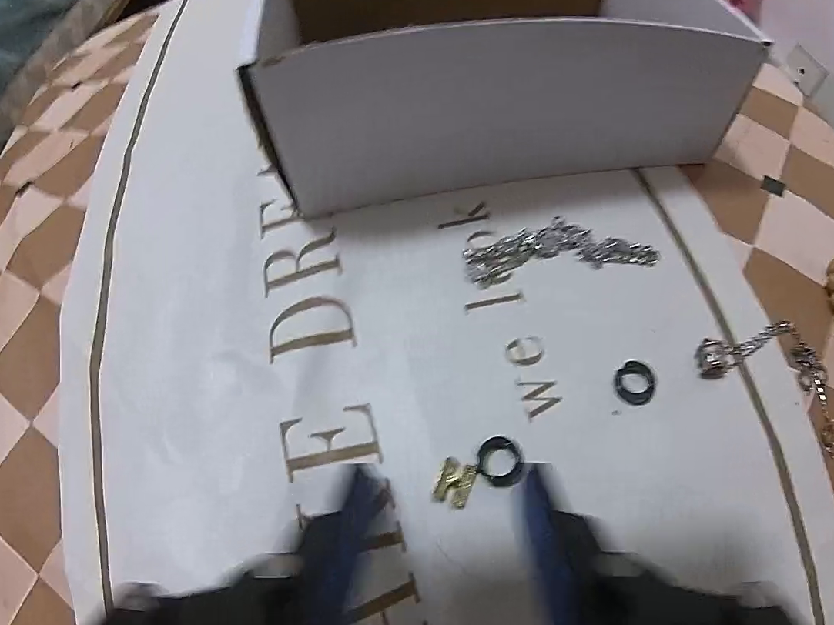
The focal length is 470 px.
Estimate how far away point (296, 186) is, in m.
0.147
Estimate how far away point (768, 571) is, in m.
0.113
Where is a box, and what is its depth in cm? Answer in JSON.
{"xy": [447, 57], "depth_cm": 11.2}
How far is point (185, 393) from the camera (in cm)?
13.8
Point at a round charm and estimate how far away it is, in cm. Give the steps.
Pixel: (498, 442)
Edges: (500, 436), (500, 486)
Size in pixels = 486 - 436 = 50 px
Physical size ~ 1.4 cm
Distance from the camera = focal length * physical size / size in pixels = 470 * 1.4 / 50 = 13.2 cm
